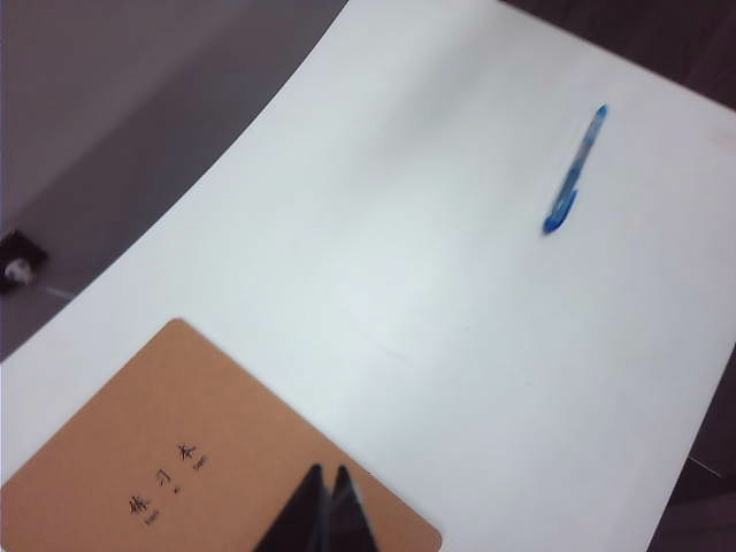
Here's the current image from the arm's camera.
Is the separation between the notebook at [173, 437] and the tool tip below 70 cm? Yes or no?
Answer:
Yes
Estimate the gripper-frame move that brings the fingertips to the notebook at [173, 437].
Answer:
Move the gripper 13.6 cm left, 19.8 cm down and 20.2 cm forward.
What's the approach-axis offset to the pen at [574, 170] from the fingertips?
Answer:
About 38.7 cm.
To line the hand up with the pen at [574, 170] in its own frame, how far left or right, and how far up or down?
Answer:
The alignment correction needed for the pen at [574, 170] in the gripper frame is 17.9 cm right and 6.2 cm down.
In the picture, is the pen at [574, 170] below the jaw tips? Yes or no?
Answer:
No.
